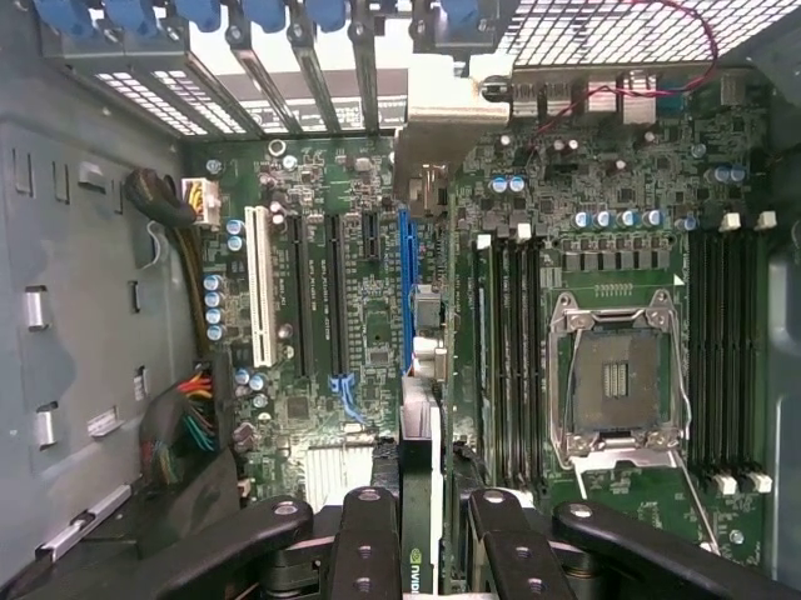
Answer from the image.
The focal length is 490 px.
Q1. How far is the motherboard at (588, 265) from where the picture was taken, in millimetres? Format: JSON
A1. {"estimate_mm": 275}

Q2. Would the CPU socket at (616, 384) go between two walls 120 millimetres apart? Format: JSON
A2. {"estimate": true}

